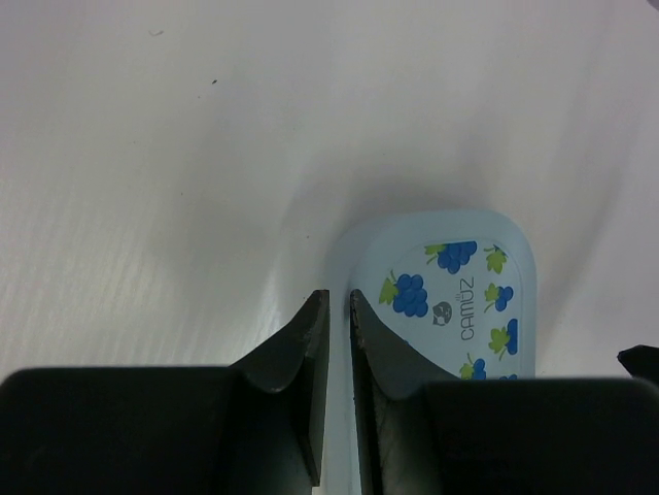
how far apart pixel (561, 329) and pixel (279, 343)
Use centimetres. About 23.8 centimetres apart.
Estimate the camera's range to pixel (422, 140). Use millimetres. I'd estimate 216 millimetres.
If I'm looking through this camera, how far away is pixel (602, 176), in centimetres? Approximately 26.5 centimetres.
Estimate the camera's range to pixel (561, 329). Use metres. Pixel (561, 329) sits about 0.265 metres away.
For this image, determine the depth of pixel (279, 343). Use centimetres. Maybe 9.4 centimetres.
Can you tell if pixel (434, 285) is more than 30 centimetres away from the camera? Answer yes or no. No
